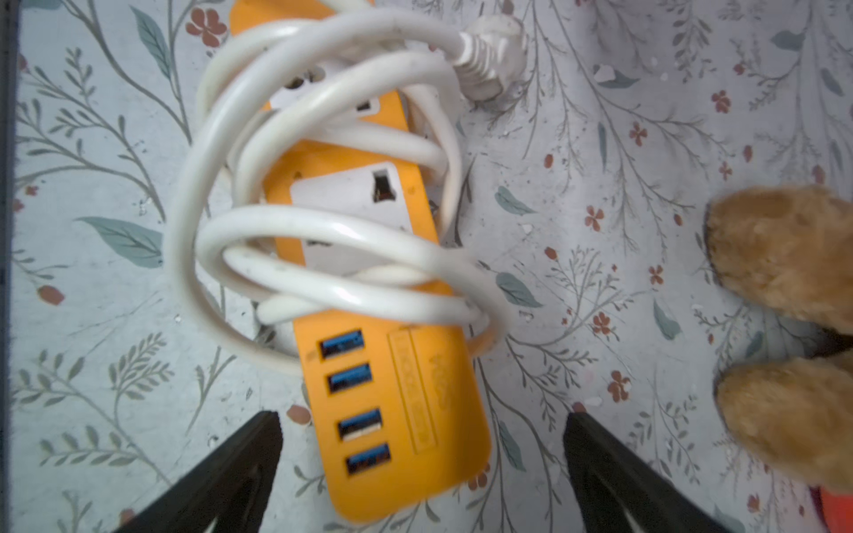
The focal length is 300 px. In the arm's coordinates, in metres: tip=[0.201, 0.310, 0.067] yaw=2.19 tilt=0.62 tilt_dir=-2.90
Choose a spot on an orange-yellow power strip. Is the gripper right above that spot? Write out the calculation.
Orange-yellow power strip: pixel (401, 424)
Where the gripper would land: (425, 430)
Offset right in the picture: about -0.009 m
Offset up in the picture: about 0.005 m
Picture right, in the arm's axes = (cos(yaw), sin(yaw)) = (cos(2.19), sin(2.19)) = (-0.580, 0.814)
Picture up, in the arm's axes = (-sin(yaw), cos(yaw)) = (-0.814, -0.580)
Move = offset right * picture right + offset up * picture up = -0.009 * (-0.580, 0.814) + 0.005 * (-0.814, -0.580) = (0.001, -0.010) m
New position = tip + move = (0.201, 0.310) + (0.001, -0.010) = (0.202, 0.300) m
Distance to move = sqrt(0.001^2 + (-0.010)^2) = 0.010 m
Lined up (within 0.02 m)? 0.010 < 0.02, so yes
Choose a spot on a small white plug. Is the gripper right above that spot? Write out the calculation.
Small white plug: pixel (490, 65)
Where the gripper would land: (425, 430)
Offset right in the picture: about 0.031 m
Offset up in the picture: about 0.131 m
Picture right, in the arm's axes = (cos(yaw), sin(yaw)) = (cos(2.19), sin(2.19)) = (-0.580, 0.814)
Picture up, in the arm's axes = (-sin(yaw), cos(yaw)) = (-0.814, -0.580)
Move = offset right * picture right + offset up * picture up = 0.031 * (-0.580, 0.814) + 0.131 * (-0.814, -0.580) = (-0.125, -0.051) m
New position = tip + move = (0.201, 0.310) + (-0.125, -0.051) = (0.076, 0.259) m
Distance to move = sqrt((-0.125)^2 + (-0.051)^2) = 0.135 m
Lined up (within 0.02 m)? 0.135 >= 0.02, so no
